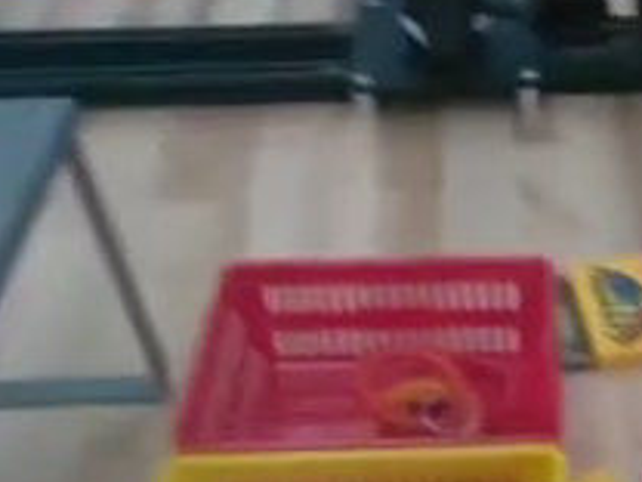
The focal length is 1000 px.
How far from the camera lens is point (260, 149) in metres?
0.671

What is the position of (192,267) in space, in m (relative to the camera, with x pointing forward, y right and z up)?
(0.584, -0.067, -0.016)

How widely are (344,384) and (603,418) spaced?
126 mm

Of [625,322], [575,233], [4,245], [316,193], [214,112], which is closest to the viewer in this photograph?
[4,245]

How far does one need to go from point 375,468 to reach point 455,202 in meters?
0.250

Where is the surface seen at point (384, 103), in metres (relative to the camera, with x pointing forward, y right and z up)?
(0.693, 0.044, 0.091)

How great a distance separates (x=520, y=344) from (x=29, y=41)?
0.467 m

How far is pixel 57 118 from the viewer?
1.342ft

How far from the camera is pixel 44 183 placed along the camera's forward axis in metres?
0.390

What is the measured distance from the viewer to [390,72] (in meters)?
0.681

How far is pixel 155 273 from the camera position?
0.586m

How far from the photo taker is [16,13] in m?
0.847

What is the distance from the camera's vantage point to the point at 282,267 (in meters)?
0.481

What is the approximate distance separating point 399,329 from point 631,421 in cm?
11.9

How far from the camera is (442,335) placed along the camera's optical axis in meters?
0.483

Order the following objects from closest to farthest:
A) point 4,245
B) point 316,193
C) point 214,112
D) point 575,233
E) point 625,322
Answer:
point 4,245 < point 625,322 < point 575,233 < point 316,193 < point 214,112

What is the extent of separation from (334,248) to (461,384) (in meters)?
0.169

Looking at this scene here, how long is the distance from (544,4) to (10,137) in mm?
198

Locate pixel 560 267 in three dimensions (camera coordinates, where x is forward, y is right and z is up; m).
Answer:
(0.540, 0.130, -0.013)

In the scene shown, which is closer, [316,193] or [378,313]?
[378,313]

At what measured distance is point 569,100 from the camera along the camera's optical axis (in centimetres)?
67.6

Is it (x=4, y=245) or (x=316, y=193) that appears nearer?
(x=4, y=245)
